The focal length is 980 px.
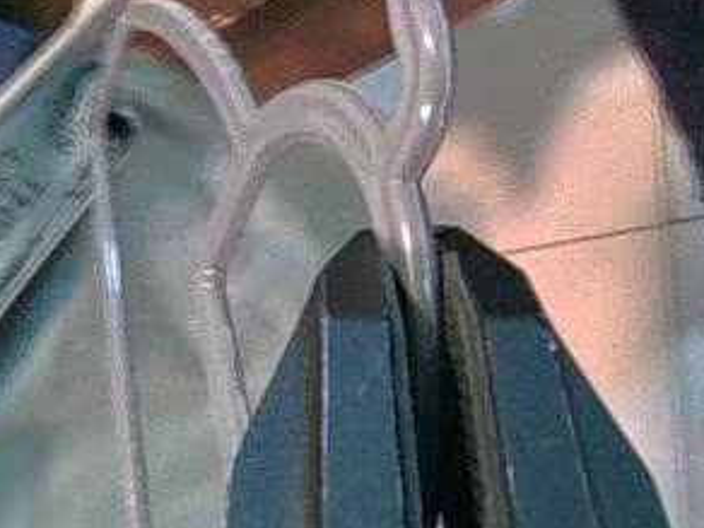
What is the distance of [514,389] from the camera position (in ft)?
0.264

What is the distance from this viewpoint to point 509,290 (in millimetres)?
90

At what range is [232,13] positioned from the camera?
341 millimetres

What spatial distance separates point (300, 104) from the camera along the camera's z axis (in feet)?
0.425

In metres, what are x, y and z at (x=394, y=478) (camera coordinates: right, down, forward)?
(0.003, 0.015, 0.073)

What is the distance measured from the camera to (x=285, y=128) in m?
0.136

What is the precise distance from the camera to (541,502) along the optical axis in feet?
0.241

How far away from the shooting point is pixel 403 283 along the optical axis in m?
0.095

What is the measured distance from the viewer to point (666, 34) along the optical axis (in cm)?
32.9

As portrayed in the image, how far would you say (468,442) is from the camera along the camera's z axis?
80 mm
